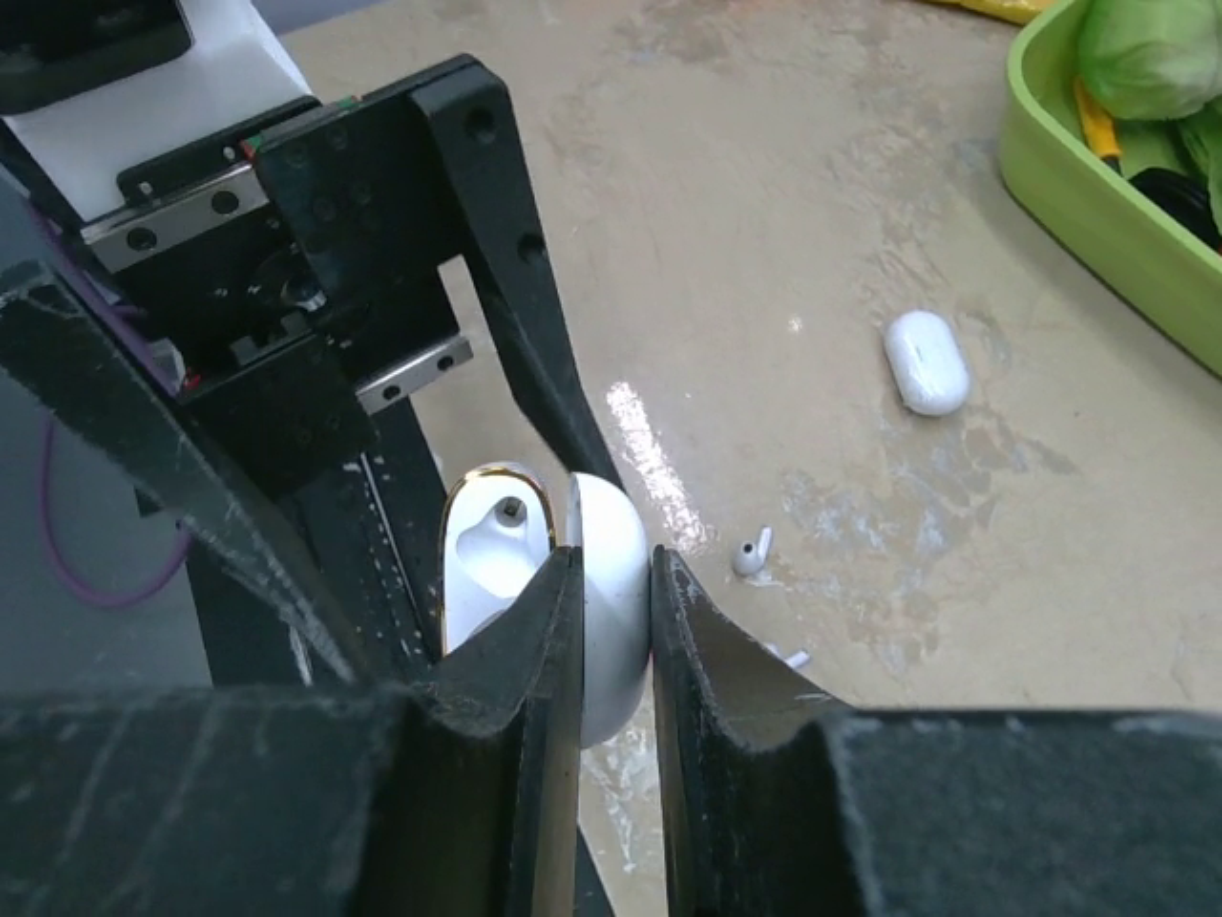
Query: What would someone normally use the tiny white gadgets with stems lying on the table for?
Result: They are normally worn in the ears to listen to music or calls.
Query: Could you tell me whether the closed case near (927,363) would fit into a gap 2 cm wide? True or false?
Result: False
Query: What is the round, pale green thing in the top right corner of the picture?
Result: A leafy vegetable resembling a cabbage
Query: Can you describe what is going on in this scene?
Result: Black gripper jaws are holding an open white earbud case above a shiny beige tabletop, with another robot arm's gripper close by on the left. Loose white earbuds and a closed white case lie on the table. A green container holding vegetable-like items sits at the upper right.
